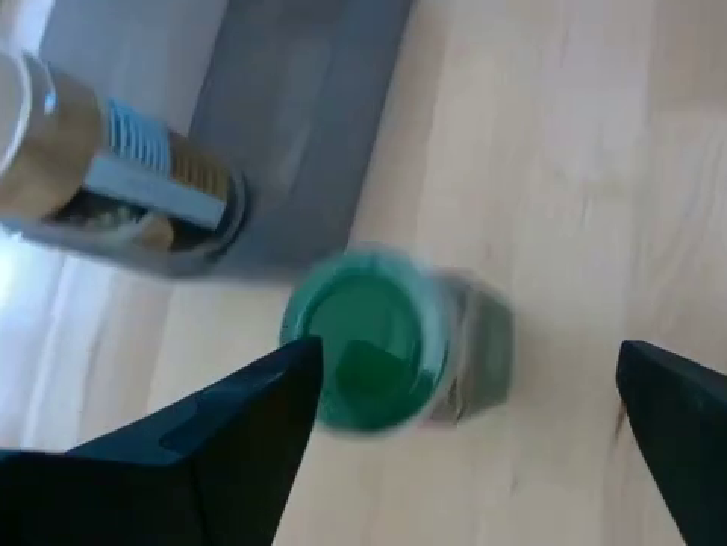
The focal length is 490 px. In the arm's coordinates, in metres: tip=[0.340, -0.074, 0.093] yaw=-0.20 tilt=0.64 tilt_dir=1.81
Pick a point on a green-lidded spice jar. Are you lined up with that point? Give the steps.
Green-lidded spice jar: at (377, 357)
Where the gripper would land if it went straight down: (461, 364)
Error right in the image ~ -0.019 m
Error up in the image ~ 0.002 m
Image right, in the arm's axes = (cos(yaw), sin(yaw)) = (cos(-0.20), sin(-0.20)) = (0.980, -0.199)
Image up, in the arm's axes = (-sin(yaw), cos(yaw)) = (0.199, 0.980)
Move = error right * image right + error up * image up = -0.019 * (0.980, -0.199) + 0.002 * (0.199, 0.980) = (-0.018, 0.006) m
Target = tip + move = (0.340, -0.074) + (-0.018, 0.006) = (0.322, -0.068) m
Distance to move = sqrt((-0.018)**2 + 0.006**2) = 0.019 m
Lined up (within 0.02 m)? 0.019 < 0.02, so yes
